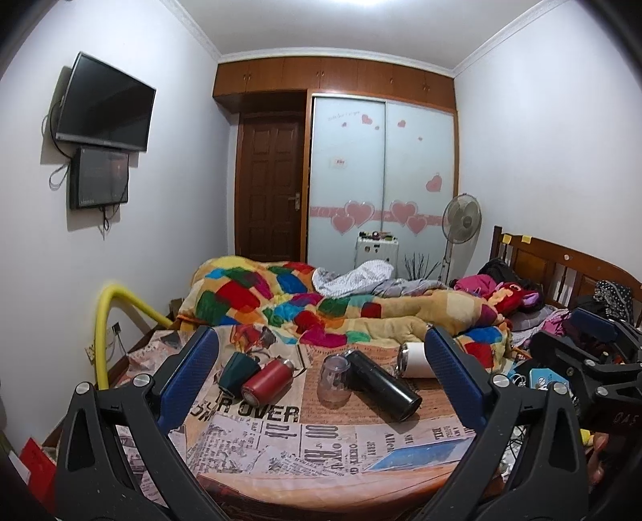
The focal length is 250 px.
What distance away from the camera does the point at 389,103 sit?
2.04m

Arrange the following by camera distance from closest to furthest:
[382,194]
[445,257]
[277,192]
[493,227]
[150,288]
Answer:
[150,288] < [493,227] < [445,257] < [382,194] < [277,192]

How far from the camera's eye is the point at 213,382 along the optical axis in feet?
1.57

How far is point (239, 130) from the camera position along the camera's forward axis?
2697mm

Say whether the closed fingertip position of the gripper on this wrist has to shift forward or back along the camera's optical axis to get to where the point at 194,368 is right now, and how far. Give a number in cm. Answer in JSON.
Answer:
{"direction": "back", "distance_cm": 4.3}

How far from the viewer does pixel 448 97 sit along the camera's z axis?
1.97 m

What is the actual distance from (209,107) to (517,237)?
2.93 metres

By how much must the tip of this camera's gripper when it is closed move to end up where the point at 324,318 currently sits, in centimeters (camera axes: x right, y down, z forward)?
(0.9, 20.2, 82.7)

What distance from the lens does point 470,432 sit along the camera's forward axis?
1.046 ft

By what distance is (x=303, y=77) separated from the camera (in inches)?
77.00

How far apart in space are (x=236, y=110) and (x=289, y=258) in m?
2.01

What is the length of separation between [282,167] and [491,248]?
93.80 inches

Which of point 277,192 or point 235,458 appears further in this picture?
point 277,192

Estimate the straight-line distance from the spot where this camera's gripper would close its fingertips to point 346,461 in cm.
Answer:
34.9

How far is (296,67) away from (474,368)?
2712 millimetres

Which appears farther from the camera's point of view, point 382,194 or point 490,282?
point 382,194

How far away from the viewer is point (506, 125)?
1.26m

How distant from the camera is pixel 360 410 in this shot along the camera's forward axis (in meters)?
0.42

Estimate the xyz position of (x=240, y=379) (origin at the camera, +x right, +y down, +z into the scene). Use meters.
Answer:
(-0.165, 0.245, 0.436)

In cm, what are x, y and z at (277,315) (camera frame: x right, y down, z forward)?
(-18.1, 23.4, 98.1)

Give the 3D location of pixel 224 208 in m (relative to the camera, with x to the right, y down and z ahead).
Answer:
(-1.199, -0.619, 2.824)

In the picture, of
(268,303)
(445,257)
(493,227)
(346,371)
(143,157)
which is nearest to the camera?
(346,371)

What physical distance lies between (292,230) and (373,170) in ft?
4.05

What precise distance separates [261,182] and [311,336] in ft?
8.11

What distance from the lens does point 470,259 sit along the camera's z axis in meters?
2.01

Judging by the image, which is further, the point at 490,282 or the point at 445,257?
the point at 445,257

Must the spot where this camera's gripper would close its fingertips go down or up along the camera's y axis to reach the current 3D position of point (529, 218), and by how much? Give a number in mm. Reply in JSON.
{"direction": "up", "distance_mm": 300}
